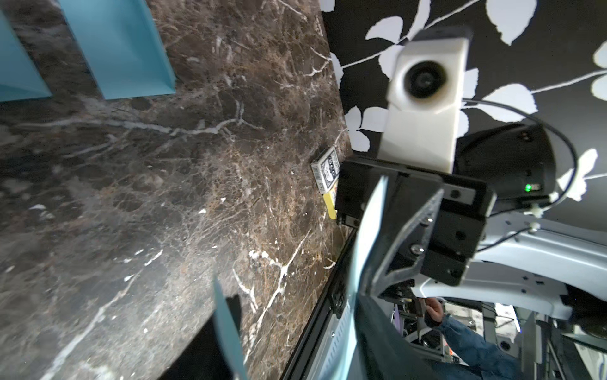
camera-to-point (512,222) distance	0.230 meters.
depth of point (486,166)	0.167 meters.
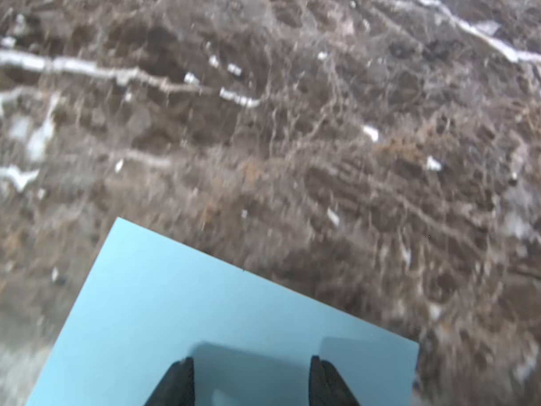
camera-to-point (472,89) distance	0.150 meters.
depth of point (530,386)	0.119 meters.
